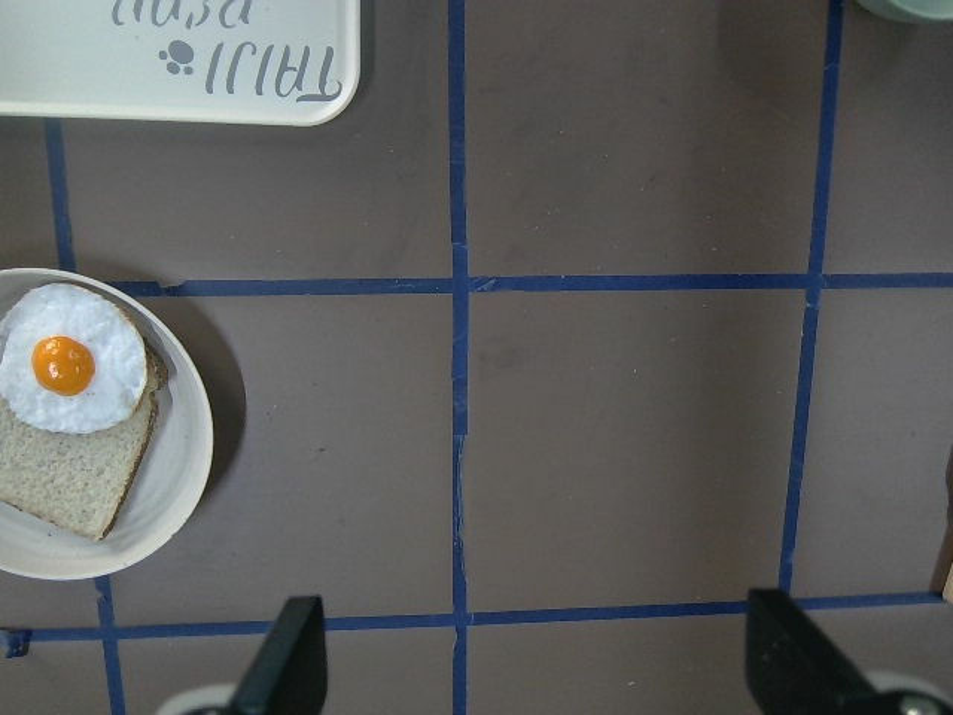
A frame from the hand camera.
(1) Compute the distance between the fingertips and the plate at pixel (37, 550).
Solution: approx. 0.425 m
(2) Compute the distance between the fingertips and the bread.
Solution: approx. 0.390 m
